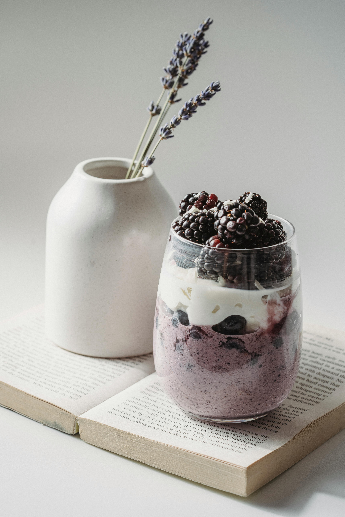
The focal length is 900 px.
- How much distance separates the camera from the white ceramic vase? Use cm. Answer in JSON.
- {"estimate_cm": 59.5}
- Less than 110 centimeters from the camera: is that where pixel column 234, row 275 is? Answer in JSON.
- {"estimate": true}
- Distance of the blueberry seen at column 230, row 325 relative to the white ceramic vase seen at column 106, row 258? Use cm. Answer in JSON.
- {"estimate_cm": 13.2}
- Depth reading at the blueberry seen at column 230, row 325? Use cm. Answer in JSON.
- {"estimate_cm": 49.4}
